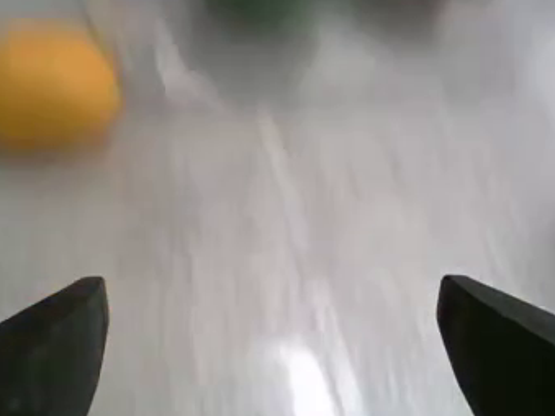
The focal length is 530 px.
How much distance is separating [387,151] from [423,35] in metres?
0.087

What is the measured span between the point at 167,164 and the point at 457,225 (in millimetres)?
143

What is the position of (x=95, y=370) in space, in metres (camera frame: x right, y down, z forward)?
(-0.034, 0.031, 0.097)

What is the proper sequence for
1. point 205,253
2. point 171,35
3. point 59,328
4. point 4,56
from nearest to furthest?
1. point 59,328
2. point 4,56
3. point 205,253
4. point 171,35

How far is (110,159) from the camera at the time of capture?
0.260 m

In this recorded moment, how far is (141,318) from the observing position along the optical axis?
23.0cm

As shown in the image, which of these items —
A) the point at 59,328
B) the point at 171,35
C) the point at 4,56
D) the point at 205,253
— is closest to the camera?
the point at 59,328

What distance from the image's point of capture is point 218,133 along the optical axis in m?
0.276

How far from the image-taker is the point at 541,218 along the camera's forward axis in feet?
0.890

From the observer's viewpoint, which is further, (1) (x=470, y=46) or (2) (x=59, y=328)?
(1) (x=470, y=46)

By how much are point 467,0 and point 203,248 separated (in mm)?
225

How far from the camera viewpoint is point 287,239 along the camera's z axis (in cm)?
25.3

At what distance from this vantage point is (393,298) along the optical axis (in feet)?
0.802

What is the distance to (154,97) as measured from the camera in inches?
11.10

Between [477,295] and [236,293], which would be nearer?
[477,295]

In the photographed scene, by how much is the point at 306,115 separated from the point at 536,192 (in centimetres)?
11.9

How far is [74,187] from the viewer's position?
250 millimetres

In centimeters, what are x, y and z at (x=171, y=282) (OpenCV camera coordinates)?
(-4.8, 3.4, 23.8)

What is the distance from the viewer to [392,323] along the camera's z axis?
239 mm

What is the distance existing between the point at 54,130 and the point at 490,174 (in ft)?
0.694

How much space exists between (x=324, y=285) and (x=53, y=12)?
0.218 meters

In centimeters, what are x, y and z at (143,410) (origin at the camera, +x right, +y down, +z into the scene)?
(-5.5, 8.2, 21.2)
